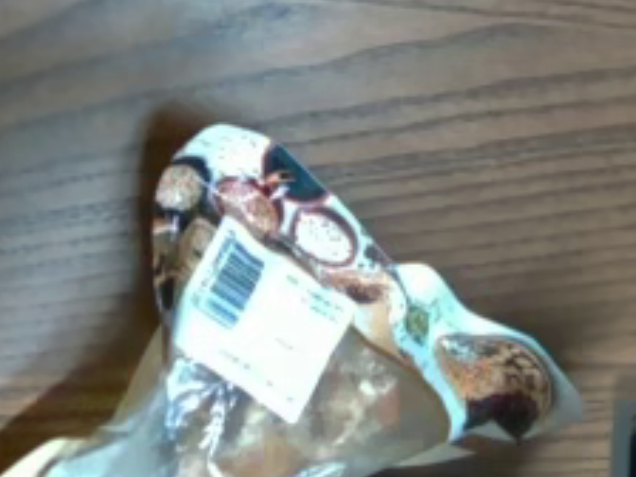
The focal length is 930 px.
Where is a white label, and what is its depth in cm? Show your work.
Pixel: (262, 322)
Edge pixels: (190, 276), (324, 362)
Apparent size = √((324 - 190)² + (362 - 276)²) = 159 px
Physical size ≈ 4.7 cm
Distance = focal length × physical size / apparent size = 930 × 4.7 / 159 = 27.5 cm
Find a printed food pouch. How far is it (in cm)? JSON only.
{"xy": [339, 367], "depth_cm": 26.7}
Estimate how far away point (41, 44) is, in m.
0.260
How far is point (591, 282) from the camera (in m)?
0.346
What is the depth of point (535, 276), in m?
0.336
